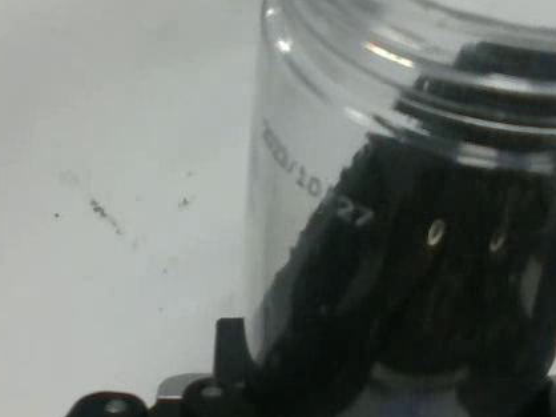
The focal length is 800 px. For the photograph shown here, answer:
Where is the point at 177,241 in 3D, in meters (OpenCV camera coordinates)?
(-0.055, 0.018, 0.438)

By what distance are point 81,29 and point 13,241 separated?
0.561 ft

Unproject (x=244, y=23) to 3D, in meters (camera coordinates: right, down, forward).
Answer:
(-0.021, -0.115, 0.501)

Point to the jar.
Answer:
(432, 80)

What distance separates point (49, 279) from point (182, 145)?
0.364 ft

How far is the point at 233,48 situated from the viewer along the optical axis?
1.624 ft

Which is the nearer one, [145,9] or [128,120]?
[128,120]

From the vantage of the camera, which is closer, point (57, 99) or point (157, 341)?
point (157, 341)

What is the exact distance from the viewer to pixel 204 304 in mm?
411

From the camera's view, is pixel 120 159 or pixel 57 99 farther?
pixel 57 99

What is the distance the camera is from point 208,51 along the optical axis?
50.4cm

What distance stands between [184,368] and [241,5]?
0.239 meters

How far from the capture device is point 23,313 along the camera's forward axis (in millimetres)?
461

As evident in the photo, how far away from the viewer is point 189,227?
440 mm

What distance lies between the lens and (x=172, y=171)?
466mm

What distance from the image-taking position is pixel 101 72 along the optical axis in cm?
54.0

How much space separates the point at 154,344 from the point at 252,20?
21.2cm

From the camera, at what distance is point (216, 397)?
133mm
